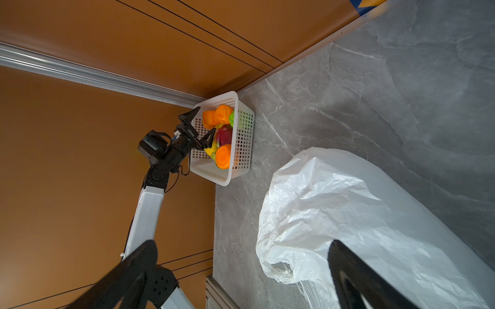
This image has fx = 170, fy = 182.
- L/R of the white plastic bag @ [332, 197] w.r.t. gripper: right
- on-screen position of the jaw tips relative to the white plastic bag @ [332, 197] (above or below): below
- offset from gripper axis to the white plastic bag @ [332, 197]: right 12.4 centimeters, then down 7.1 centimeters
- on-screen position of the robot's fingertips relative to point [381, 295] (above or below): above
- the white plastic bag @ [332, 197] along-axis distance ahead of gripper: 11.7 centimeters
